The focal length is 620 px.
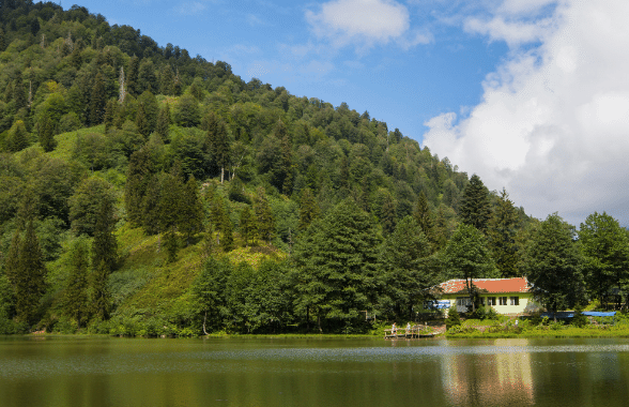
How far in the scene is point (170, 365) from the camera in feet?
151

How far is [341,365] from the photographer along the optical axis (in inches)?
1764

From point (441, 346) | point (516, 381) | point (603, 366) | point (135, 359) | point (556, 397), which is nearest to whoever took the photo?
point (556, 397)

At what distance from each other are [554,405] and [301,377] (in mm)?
15514

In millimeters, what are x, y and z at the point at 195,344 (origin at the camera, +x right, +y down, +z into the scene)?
(-13991, 16476, 73035)

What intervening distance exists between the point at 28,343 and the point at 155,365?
41.7 metres

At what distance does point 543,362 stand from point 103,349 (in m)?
43.4

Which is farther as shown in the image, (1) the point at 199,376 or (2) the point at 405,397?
(1) the point at 199,376

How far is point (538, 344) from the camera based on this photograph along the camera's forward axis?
6491 centimetres

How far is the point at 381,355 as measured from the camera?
5375cm

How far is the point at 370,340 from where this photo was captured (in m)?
77.1

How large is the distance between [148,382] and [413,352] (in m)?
27.0

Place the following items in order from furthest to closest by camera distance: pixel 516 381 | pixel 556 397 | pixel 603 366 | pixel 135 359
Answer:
pixel 135 359
pixel 603 366
pixel 516 381
pixel 556 397

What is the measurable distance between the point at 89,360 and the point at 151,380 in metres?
16.8

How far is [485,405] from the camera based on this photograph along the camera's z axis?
2773 cm

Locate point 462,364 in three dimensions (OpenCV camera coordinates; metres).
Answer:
(10.54, 11.45, 44.48)

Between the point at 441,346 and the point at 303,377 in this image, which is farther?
the point at 441,346

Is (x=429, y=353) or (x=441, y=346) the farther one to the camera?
(x=441, y=346)

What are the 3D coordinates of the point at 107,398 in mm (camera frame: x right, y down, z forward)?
(-10053, 9471, 30328)

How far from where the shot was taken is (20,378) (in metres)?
38.6

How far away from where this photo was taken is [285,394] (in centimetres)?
3127

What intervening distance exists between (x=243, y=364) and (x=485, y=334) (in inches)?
1736

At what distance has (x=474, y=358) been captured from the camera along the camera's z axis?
4937 centimetres
